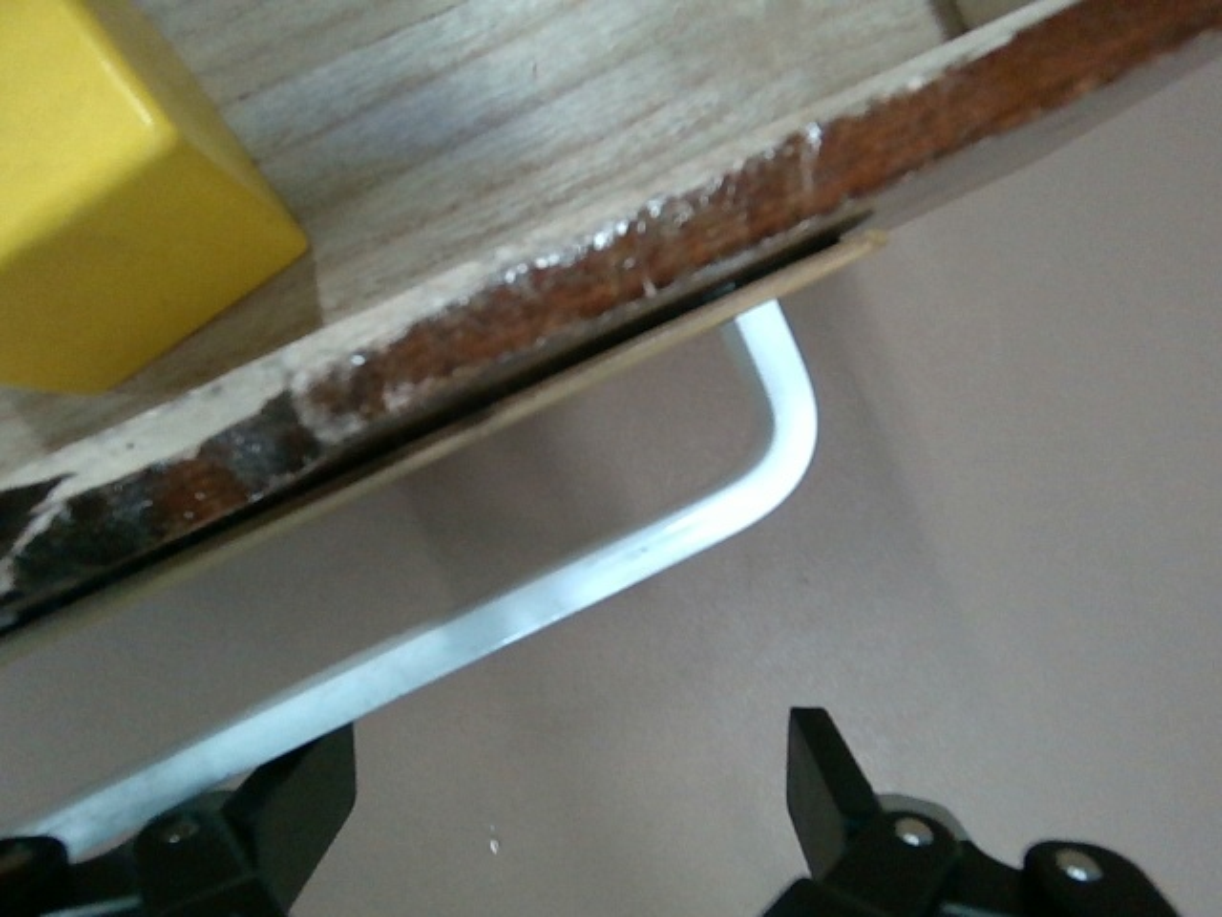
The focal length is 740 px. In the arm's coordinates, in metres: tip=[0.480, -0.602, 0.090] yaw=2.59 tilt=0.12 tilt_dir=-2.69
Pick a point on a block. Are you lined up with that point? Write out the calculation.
Block: at (142, 220)
Going straight down, the gripper lands at: (571, 645)
Offset right in the image ≈ -0.077 m
Offset up in the image ≈ 0.109 m
Image right, in the arm's axes = (cos(yaw), sin(yaw)) = (cos(2.59), sin(2.59)) = (-0.852, 0.524)
Image up, in the arm's axes = (-sin(yaw), cos(yaw)) = (-0.524, -0.852)
Move = offset right × image right + offset up × image up = -0.077 × (-0.852, 0.524) + 0.109 × (-0.524, -0.852) = (0.008, -0.133) m
Target = tip + move = (0.480, -0.602) + (0.008, -0.133) = (0.488, -0.735) m
Length of the move = √(0.008² + (-0.133)²) = 0.133 m
Lined up (within 0.02 m)? 0.133 ≥ 0.02, so no
